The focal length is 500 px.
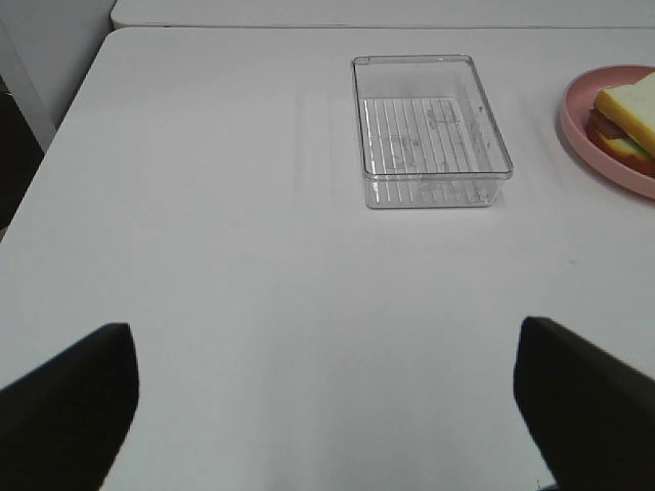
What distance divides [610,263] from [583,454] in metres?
0.398

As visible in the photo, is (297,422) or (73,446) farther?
(297,422)

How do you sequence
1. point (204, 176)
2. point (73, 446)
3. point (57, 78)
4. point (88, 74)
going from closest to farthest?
1. point (73, 446)
2. point (204, 176)
3. point (57, 78)
4. point (88, 74)

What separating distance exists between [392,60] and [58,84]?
1.231ft

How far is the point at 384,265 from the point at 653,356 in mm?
213

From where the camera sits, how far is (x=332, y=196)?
488 millimetres

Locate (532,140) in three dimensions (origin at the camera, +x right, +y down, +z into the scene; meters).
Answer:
(0.222, -0.088, 0.545)

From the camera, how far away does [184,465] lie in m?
0.330

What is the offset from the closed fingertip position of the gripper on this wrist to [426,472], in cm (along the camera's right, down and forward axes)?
(6.5, 12.9, 20.8)

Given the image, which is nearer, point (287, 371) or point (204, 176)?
point (287, 371)

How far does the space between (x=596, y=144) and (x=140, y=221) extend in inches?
17.95

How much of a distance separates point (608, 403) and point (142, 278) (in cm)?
39.3

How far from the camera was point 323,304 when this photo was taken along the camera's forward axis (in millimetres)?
409

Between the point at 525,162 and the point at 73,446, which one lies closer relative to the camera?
the point at 73,446

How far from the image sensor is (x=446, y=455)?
13.21 inches

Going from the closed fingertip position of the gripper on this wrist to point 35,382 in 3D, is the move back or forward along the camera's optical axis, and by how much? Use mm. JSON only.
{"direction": "back", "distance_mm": 32}

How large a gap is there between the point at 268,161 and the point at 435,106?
207mm

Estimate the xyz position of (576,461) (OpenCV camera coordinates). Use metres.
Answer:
(0.048, 0.046, 0.097)

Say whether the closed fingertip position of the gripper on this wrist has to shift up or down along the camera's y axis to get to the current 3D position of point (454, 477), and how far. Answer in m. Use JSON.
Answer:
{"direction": "down", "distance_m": 0.131}

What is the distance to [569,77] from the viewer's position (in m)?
0.621

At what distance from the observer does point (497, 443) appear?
34.1 cm

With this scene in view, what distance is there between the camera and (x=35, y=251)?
443 mm

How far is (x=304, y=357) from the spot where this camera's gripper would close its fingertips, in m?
0.268

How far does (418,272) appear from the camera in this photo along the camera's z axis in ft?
1.416

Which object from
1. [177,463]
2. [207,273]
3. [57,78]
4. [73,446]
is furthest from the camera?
[57,78]

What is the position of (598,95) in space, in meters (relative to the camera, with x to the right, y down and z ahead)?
(0.282, -0.132, 0.529)

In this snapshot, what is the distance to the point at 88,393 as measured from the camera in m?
0.098
